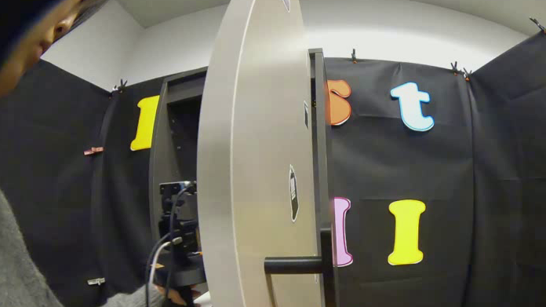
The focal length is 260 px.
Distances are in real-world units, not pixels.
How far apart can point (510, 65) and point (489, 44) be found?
632 mm

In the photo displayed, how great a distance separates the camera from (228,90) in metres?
0.12

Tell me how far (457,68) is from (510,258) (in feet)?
3.37

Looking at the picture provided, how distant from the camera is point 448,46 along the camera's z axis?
101.7 cm

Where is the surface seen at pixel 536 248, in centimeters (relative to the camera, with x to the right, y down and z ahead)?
(84.3, 30.5, 41.6)

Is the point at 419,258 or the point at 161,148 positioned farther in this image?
the point at 419,258

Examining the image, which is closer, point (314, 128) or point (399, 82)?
point (314, 128)

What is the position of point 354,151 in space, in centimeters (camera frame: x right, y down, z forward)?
(30.5, -1.5, 91.3)

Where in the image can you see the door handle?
[325,282]

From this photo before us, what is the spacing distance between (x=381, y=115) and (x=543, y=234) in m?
0.80

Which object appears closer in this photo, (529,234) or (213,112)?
(213,112)

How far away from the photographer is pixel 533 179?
503 mm

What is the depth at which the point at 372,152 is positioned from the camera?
2.953 ft

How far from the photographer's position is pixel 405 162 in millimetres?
869

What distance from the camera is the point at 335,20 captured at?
1.14 m

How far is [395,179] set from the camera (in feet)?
2.82

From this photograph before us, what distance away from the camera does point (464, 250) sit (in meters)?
0.73

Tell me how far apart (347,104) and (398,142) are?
261 millimetres
